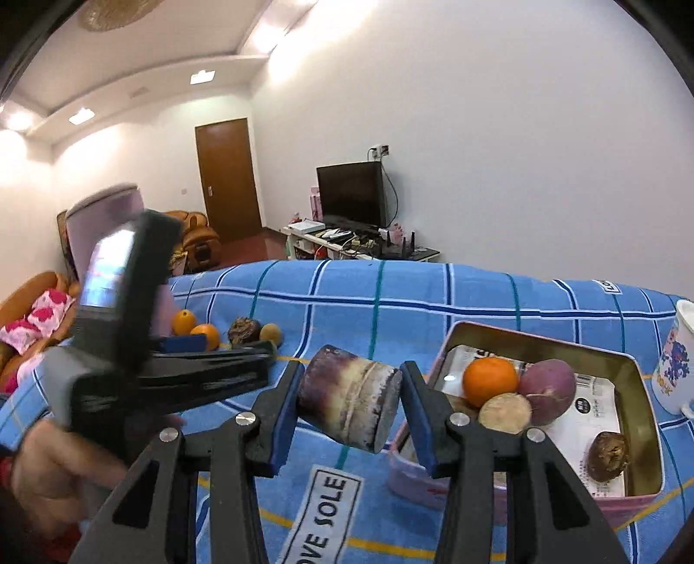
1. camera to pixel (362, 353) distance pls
~27.0 centimeters.
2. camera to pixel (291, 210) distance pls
~316.5 centimeters.
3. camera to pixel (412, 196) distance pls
~155.1 centimeters.
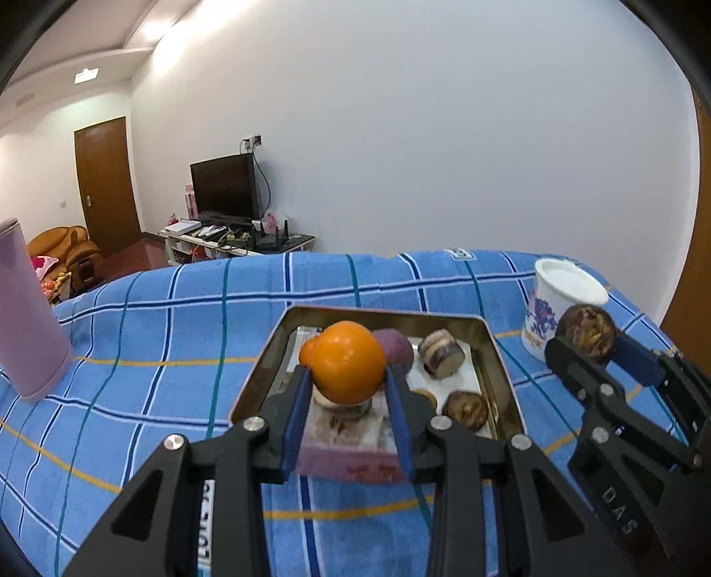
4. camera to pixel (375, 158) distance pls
~118.2 centimeters.
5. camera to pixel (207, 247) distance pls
~171.4 centimeters.
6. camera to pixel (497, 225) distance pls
~102.3 centimeters.
